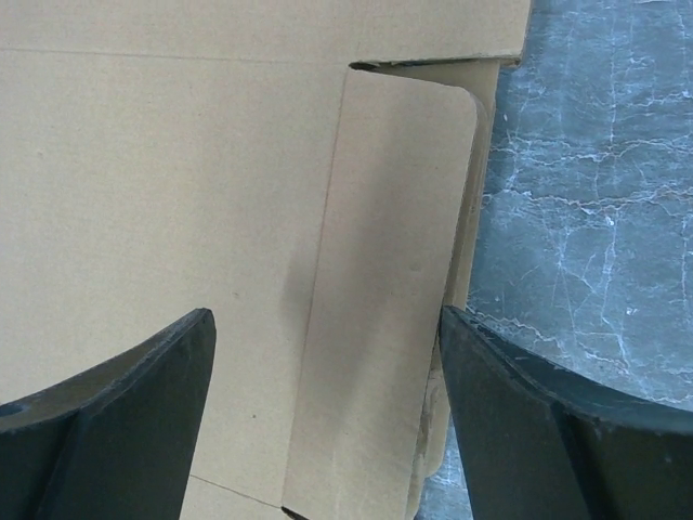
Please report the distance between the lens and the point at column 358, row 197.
roughly 7.0 inches
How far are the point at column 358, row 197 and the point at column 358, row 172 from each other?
roughly 0.4 inches
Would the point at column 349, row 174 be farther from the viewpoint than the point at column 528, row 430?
yes
